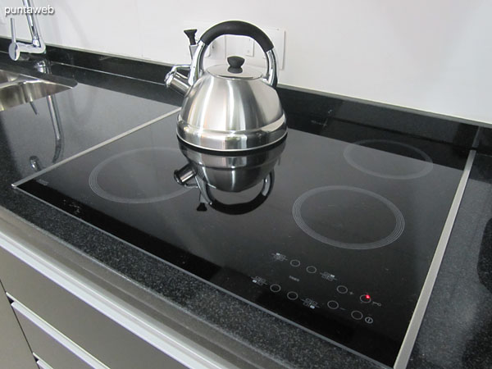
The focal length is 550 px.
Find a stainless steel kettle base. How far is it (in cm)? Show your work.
Pixel: (232, 137)
Endpoints: (179, 138), (286, 134)
Size in pixels = sqrt((286 - 179)^2 + (138 - 134)^2) = 107 px
Physical size: about 19.6 cm
Distance = focal length * physical size / size in pixels = 550 * 19.6 / 107 = 100.7 cm
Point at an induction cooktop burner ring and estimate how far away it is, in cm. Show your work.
Pixel: (346, 244)
Endpoints: (292, 210), (404, 227)
Size in pixels = sqrt((404 - 292)^2 + (227 - 210)^2) = 113 px
Physical size: about 17.6 cm
Distance = focal length * physical size / size in pixels = 550 * 17.6 / 113 = 85.7 cm
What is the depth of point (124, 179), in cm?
97.4
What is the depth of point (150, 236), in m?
0.832
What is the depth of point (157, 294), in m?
0.750
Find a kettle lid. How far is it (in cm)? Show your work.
Pixel: (234, 70)
Endpoints: (208, 68), (261, 72)
Size in pixels = sqrt((261 - 208)^2 + (72 - 68)^2) = 53 px
Physical size: about 9.6 cm
Distance = focal length * physical size / size in pixels = 550 * 9.6 / 53 = 99.6 cm
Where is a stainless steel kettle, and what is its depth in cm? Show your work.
Pixel: (228, 96)
Endpoints: (215, 25), (238, 150)
Size in pixels = sqrt((238 - 215)^2 + (150 - 25)^2) = 127 px
Physical size: about 22.9 cm
Distance = focal length * physical size / size in pixels = 550 * 22.9 / 127 = 99.2 cm
